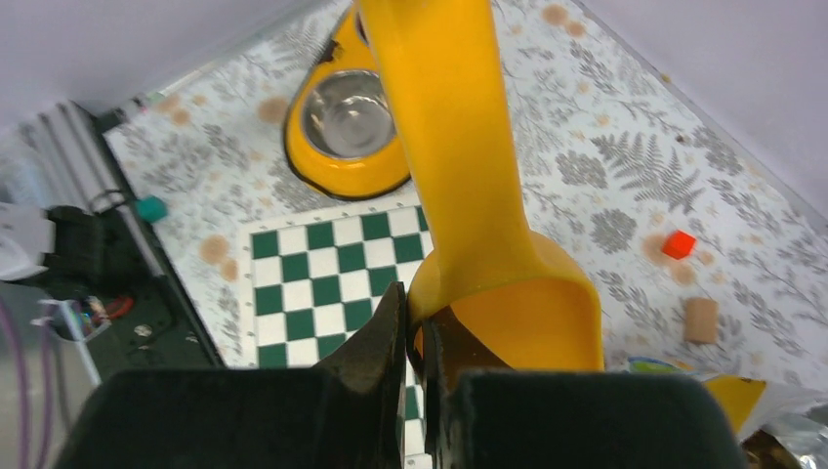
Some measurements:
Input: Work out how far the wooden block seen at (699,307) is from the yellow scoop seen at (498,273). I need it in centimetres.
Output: around 49.7 cm
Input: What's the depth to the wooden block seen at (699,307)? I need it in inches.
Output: around 19.1 in
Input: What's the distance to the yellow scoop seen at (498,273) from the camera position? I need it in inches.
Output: around 4.0 in
